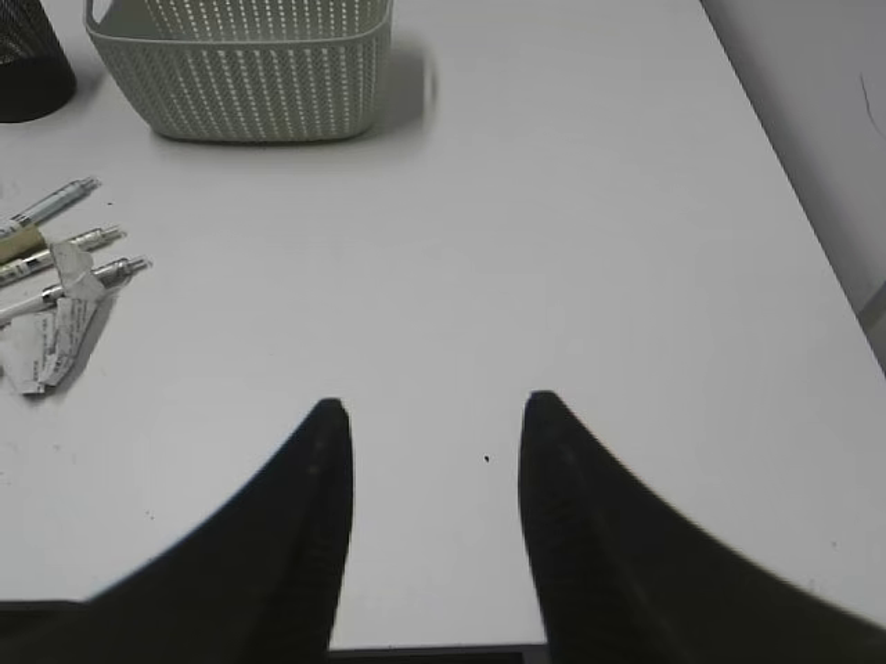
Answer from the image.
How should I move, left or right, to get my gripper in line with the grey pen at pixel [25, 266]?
left

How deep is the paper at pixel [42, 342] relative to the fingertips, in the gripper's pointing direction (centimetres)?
about 25.5 cm

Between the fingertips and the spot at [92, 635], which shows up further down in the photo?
the spot at [92, 635]

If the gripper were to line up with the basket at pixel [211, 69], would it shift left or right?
left

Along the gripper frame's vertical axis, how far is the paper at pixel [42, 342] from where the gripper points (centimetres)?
10.8 cm down

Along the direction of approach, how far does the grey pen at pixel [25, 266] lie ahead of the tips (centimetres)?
about 31.2 cm

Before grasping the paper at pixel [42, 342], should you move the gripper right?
no

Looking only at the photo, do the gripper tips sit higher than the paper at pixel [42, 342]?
no

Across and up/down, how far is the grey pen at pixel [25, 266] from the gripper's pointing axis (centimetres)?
25.6 cm left and 8.3 cm down

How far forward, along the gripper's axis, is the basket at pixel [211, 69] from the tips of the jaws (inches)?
about 15.0 in

